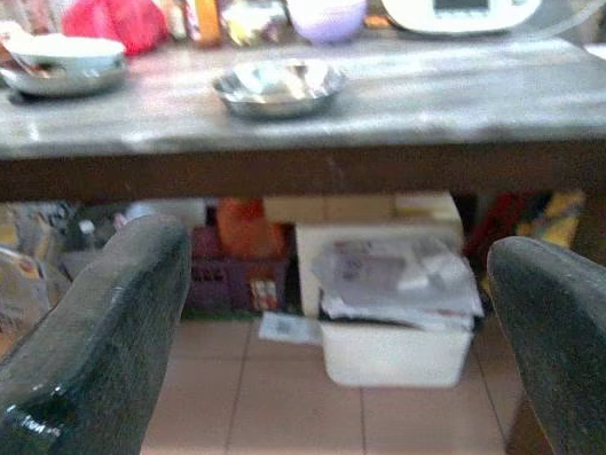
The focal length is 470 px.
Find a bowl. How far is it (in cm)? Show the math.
Position in the image: (325, 15)
Endpoints: (292, 18), (365, 12)
Apparent size = sqrt((365 - 292)^2 + (18 - 12)^2) = 73 px
True size ≈ 12.6 cm
Distance from the camera = focal length * true size / apparent size = 470 * 12.6 / 73 = 81.1 cm
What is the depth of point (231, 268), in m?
1.18
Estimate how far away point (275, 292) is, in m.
1.21
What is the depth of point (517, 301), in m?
0.09
